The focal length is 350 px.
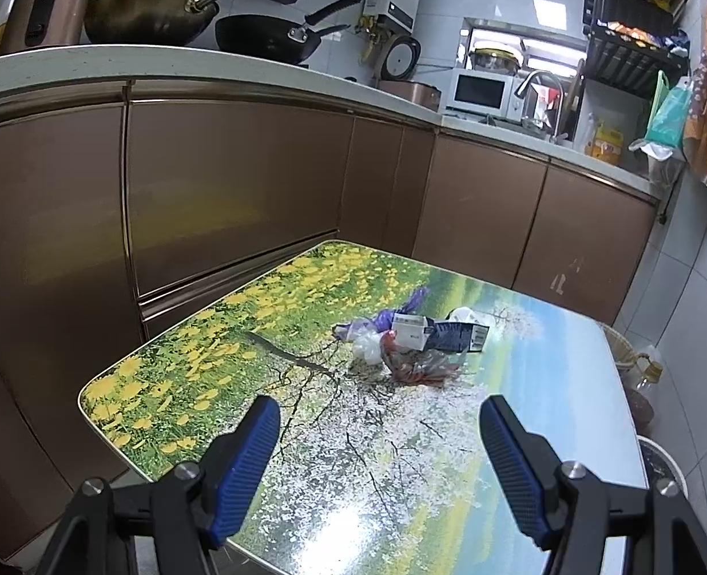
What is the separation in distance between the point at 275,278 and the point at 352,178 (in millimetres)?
461

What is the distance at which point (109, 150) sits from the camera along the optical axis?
1.195ft

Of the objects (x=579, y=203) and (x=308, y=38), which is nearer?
(x=308, y=38)

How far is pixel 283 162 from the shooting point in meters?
0.670

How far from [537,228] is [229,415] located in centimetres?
124.6

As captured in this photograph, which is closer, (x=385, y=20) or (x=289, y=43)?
(x=289, y=43)

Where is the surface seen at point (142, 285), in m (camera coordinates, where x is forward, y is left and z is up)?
(0.490, 0.340, 0.007)

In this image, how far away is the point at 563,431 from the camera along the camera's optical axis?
311 mm

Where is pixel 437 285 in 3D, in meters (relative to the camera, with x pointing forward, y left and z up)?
(0.614, -0.150, 0.005)

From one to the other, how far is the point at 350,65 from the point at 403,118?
78.7cm

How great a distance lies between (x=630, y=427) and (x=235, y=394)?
46.7cm

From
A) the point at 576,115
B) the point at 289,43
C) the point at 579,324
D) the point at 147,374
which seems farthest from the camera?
the point at 576,115

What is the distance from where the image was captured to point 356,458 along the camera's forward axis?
0.889 ft

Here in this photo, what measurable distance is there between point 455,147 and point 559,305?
2.455 ft

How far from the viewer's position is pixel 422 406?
0.337 meters

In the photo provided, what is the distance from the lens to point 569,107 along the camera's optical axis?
1344mm

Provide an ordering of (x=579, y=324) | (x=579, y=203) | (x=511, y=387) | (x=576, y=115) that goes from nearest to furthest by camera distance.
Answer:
(x=511, y=387), (x=579, y=324), (x=579, y=203), (x=576, y=115)

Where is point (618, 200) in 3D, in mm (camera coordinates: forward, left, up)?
(969, -939, 331)

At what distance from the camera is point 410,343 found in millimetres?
366

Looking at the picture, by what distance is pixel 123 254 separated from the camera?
1.452ft

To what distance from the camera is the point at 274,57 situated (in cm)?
81.5

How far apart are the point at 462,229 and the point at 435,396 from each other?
1.111m

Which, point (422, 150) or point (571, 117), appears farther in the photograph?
point (571, 117)
